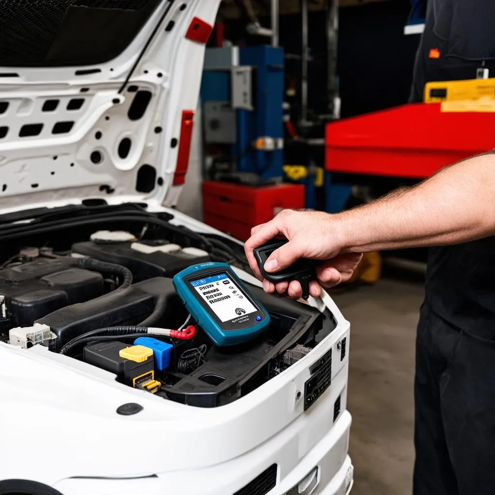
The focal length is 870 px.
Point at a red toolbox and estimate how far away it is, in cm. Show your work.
Position in the image: (246, 205)
Endpoints: (203, 211), (303, 197)
Size in the image = √((303 − 203)² + (211 − 197)²) = 101 px
Real size ≈ 40.3 cm
Depth = focal length × real size ÷ size in the image = 870 × 40.3 ÷ 101 = 347.1 cm
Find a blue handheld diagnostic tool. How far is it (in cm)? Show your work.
Position in the image: (221, 303)
Endpoints: (183, 269), (257, 335)
Size in the image = √((257 − 183)² + (335 − 269)²) = 99 px
Real size ≈ 16.7 cm
Depth = focal length × real size ÷ size in the image = 870 × 16.7 ÷ 99 = 146.8 cm
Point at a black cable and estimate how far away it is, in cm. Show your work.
Position in the image: (100, 331)
Endpoints: (61, 349), (147, 327)
Size in the image = √((147 − 61)² + (349 − 327)²) = 89 px
Real size ≈ 14.7 cm
Depth = focal length × real size ÷ size in the image = 870 × 14.7 ÷ 89 = 143.7 cm
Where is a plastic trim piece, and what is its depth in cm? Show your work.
Position in the image: (184, 147)
Endpoints: (179, 185), (189, 109)
Size in the image = √((189 − 179)² + (185 − 109)²) = 77 px
Real size ≈ 18.7 cm
Depth = focal length × real size ÷ size in the image = 870 × 18.7 ÷ 77 = 211.3 cm
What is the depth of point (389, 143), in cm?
283.5
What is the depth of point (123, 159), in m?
2.072
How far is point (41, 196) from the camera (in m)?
1.920
